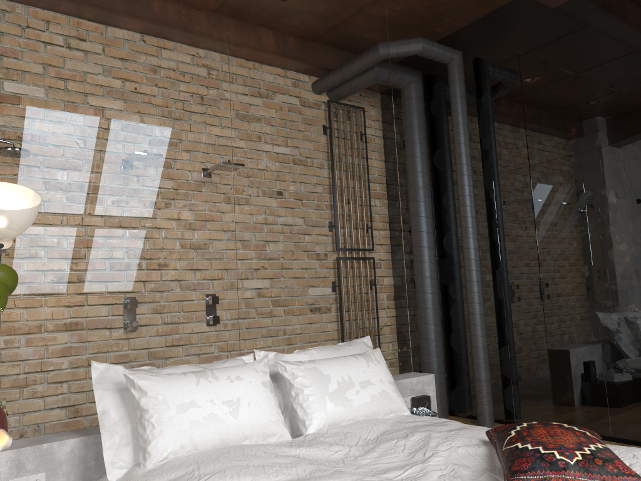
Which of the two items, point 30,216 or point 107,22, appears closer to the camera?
point 30,216

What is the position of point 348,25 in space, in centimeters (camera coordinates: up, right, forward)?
(158, 21, 409)

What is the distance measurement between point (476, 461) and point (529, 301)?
2395mm

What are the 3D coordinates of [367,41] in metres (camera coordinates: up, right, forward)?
(1.50, 0.36, 4.19)

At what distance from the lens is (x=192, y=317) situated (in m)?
3.08

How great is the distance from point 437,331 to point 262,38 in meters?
2.78

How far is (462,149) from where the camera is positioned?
4.56m

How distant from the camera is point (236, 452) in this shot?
2282 millimetres

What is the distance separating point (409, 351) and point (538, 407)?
1112 millimetres

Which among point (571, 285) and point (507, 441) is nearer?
point (507, 441)

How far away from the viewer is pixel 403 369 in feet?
13.1

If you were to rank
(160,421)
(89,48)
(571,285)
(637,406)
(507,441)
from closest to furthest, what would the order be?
1. (507,441)
2. (160,421)
3. (89,48)
4. (637,406)
5. (571,285)

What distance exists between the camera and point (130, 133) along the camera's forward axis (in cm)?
300

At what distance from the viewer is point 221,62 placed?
3.40m

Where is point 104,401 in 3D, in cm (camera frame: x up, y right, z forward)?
(-71, -95, 245)

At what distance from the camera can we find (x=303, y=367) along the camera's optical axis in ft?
9.47

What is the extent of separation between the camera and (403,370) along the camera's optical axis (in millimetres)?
3994

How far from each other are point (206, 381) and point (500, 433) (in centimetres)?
127

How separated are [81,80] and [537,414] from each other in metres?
3.84

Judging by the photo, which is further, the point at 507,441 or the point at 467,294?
the point at 467,294

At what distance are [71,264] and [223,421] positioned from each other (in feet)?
3.59

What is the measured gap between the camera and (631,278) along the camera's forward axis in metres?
3.70

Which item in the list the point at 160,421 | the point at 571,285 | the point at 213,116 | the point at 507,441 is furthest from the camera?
the point at 571,285
